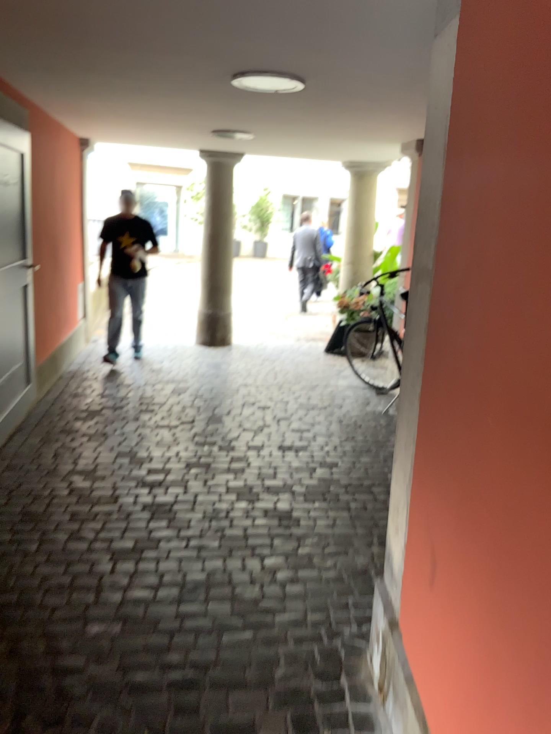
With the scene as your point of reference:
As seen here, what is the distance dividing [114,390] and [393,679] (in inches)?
139

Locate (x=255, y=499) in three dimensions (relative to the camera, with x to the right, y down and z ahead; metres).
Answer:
(-0.10, 0.72, 3.16)

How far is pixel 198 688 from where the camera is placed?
1.82 meters

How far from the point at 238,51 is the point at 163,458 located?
7.22 feet

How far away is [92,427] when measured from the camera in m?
4.07

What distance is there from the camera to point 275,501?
3.14 metres

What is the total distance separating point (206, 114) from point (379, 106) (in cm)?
133

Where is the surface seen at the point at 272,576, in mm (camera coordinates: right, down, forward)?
(-7, 870, 2463)

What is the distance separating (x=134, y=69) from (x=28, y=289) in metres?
1.61

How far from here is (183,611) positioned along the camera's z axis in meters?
2.19

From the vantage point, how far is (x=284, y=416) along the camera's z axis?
4.51m

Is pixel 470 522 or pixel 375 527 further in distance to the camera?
pixel 375 527

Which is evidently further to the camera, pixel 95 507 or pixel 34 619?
pixel 95 507

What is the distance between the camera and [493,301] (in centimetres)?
108

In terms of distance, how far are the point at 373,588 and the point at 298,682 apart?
0.39 meters

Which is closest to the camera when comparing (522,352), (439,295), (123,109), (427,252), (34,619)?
(522,352)

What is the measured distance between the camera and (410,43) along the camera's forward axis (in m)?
2.22

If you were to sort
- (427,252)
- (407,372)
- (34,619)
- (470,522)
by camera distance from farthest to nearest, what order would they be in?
(34,619) > (407,372) > (427,252) > (470,522)

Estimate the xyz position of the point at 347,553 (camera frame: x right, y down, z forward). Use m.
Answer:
(0.31, 0.84, 2.65)

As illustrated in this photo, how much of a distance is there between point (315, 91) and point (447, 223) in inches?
86.1

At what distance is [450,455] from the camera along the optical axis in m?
1.29

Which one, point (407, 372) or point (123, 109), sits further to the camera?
point (123, 109)

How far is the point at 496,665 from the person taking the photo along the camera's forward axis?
3.27 ft
